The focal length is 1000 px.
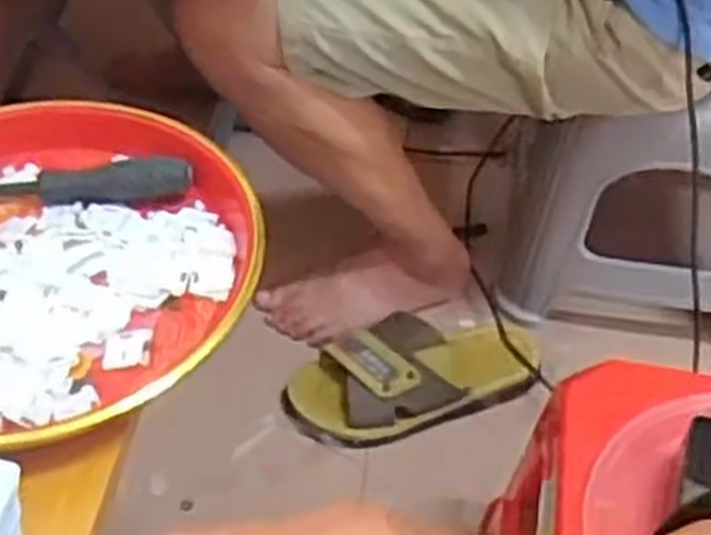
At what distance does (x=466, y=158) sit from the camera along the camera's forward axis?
4.458 feet

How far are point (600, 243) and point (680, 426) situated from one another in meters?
0.362

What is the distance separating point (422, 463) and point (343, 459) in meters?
0.080

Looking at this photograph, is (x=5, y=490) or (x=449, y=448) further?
(x=449, y=448)

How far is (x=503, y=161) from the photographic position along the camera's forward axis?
1.358 m

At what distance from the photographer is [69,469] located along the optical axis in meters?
0.431

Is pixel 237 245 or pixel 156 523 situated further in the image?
pixel 156 523

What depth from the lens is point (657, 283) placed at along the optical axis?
1.087 metres

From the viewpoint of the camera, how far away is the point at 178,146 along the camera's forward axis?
1.807ft

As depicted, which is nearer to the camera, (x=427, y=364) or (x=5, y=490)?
(x=5, y=490)

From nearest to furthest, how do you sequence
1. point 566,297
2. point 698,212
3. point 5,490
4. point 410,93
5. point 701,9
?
1. point 5,490
2. point 701,9
3. point 410,93
4. point 698,212
5. point 566,297

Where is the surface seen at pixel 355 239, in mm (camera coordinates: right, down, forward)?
(0, -37, 1282)

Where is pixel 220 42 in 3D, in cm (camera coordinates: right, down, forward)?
(-11.6, -19.4, 85.1)

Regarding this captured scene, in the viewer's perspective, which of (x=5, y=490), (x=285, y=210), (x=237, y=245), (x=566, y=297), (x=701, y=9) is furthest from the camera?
(x=285, y=210)

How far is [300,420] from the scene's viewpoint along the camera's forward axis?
1.024 metres

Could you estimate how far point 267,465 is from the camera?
1.005 m

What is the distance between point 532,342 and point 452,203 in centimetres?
35.5

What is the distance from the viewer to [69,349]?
1.511 ft

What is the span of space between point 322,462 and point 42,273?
57.0 cm

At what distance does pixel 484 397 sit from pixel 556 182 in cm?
23.5

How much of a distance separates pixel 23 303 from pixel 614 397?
17.63 inches

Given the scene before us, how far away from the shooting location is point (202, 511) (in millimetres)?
980

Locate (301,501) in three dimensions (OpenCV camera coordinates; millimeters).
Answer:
(-53, 226, 997)
